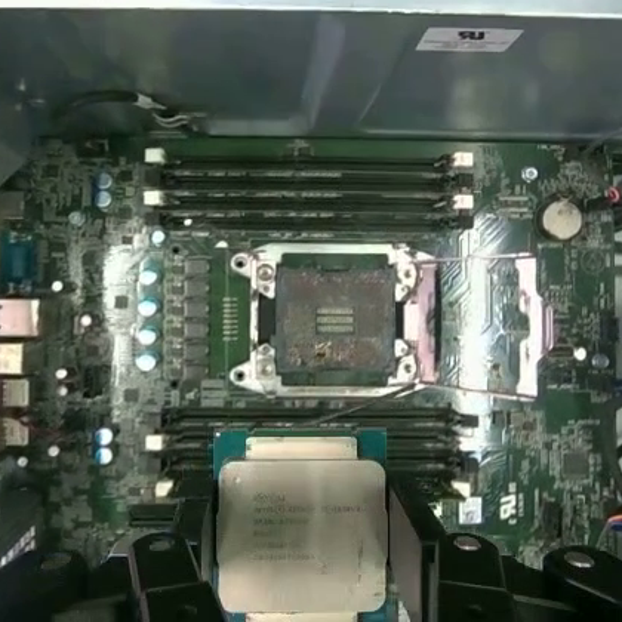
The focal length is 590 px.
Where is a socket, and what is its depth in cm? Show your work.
Location: (330, 319)
Edges: (249, 320), (433, 320)
Apparent size = 433 - 249 = 184 px
Real size ≈ 9.0 cm
Distance from the camera = focal length × real size / apparent size = 590 × 9.0 / 184 = 28.9 cm
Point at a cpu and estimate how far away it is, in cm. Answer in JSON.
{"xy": [301, 535], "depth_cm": 14.9}
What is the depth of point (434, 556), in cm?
11.2
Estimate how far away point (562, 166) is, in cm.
29.9
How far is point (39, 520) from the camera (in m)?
0.283
